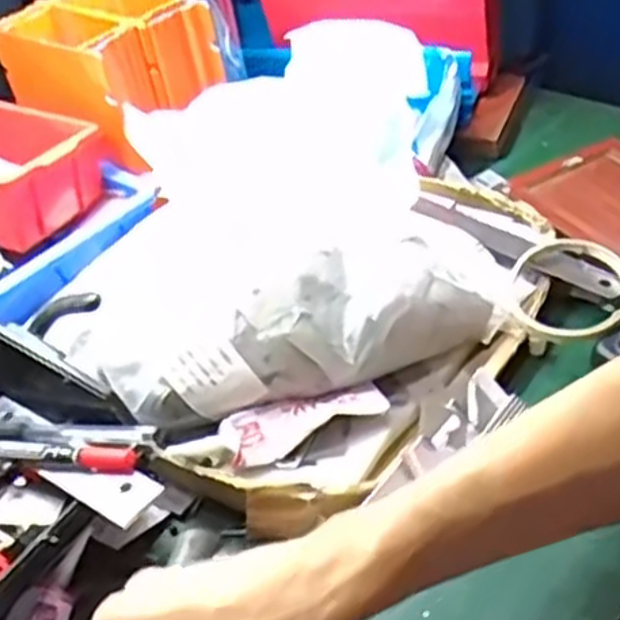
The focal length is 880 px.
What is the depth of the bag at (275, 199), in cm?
57.7
